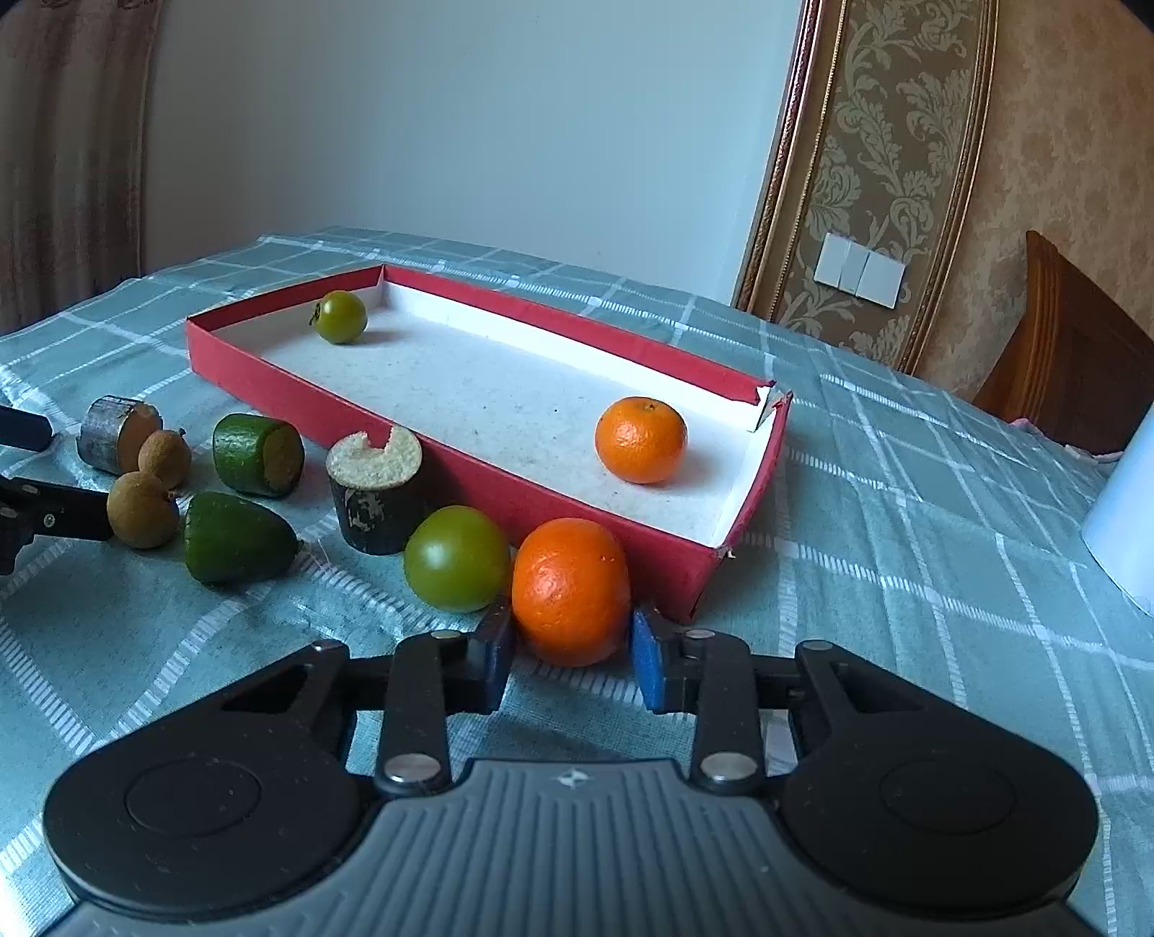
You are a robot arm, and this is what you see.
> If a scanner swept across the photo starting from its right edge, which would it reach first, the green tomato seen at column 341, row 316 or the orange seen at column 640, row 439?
The orange
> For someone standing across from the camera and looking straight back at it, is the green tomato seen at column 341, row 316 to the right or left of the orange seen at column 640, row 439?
Right
